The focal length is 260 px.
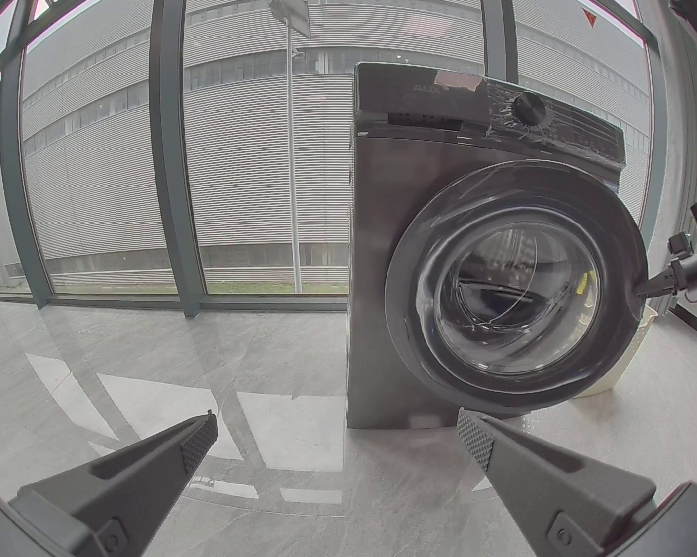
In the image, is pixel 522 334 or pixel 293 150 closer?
pixel 522 334

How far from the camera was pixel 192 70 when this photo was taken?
2.795ft

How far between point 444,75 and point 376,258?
1.059 ft

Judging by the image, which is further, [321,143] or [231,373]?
[321,143]

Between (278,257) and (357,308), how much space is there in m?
0.861

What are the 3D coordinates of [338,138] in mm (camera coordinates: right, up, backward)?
(-36, 609, -1039)

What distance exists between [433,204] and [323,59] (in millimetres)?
976

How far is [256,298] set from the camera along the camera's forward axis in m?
1.285

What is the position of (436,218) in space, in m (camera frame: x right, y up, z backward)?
(0.146, 0.100, -0.412)

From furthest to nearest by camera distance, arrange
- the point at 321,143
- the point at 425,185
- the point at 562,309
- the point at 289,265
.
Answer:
1. the point at 289,265
2. the point at 321,143
3. the point at 562,309
4. the point at 425,185

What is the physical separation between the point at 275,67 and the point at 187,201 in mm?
732

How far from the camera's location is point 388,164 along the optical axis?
0.384 m

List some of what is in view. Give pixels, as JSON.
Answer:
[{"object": "machine", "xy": [491, 274]}]

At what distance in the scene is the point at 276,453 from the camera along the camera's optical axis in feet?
1.888

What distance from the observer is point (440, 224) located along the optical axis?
0.418m

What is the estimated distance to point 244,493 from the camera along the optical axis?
461mm

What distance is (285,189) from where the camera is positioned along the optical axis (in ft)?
3.659

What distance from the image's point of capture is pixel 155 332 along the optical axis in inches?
40.46
